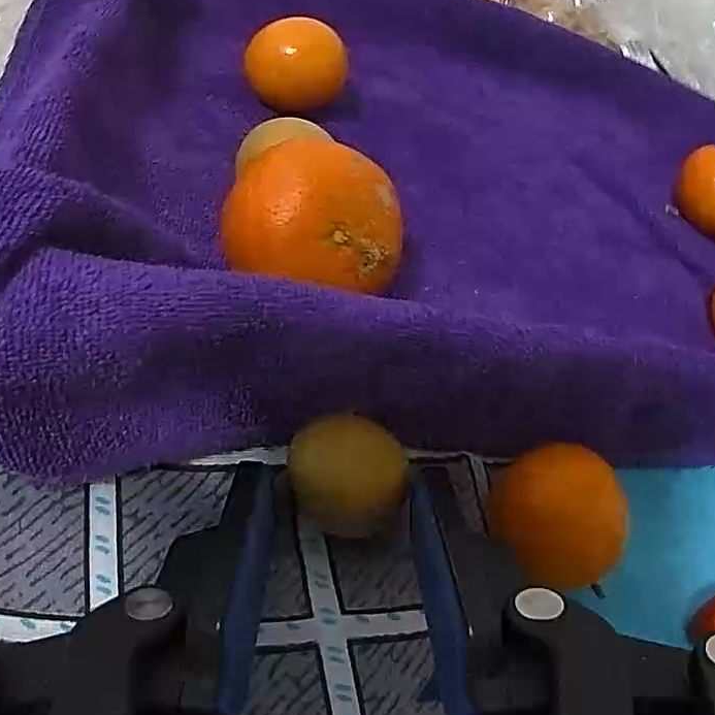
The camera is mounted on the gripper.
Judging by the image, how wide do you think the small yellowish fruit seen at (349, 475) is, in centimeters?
2.2
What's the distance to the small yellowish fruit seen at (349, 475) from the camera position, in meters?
0.113
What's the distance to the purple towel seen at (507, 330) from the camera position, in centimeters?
12.2
